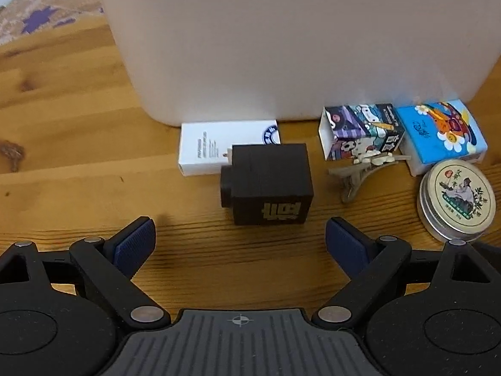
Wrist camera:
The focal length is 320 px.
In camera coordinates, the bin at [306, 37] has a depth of 146 millimeters.
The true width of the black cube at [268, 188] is 44 millimeters.
